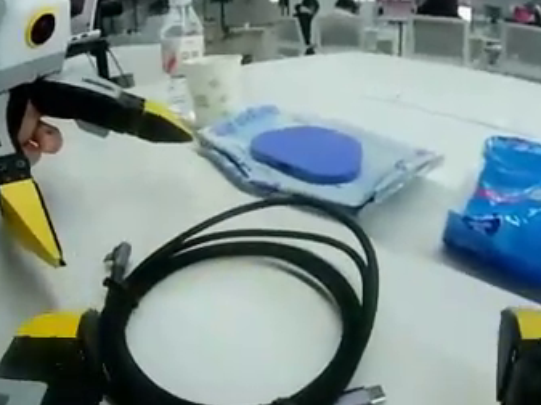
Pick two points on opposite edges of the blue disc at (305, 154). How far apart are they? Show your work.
True span ~ 9.8 cm
Edges: (250, 147), (360, 161)
Span in pixels = sqrt((360 - 250)**2 + (161 - 147)**2) = 111 px
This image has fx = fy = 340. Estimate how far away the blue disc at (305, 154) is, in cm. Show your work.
Distance = focal length * true span / span in pixels = 340 * 9.8 / 111 = 30.0 cm
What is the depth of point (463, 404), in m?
0.10
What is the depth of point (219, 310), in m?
0.15
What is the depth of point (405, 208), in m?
0.23
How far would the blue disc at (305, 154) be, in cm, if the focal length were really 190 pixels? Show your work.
Distance = focal length * true span / span in pixels = 190 * 9.8 / 111 = 16.8 cm
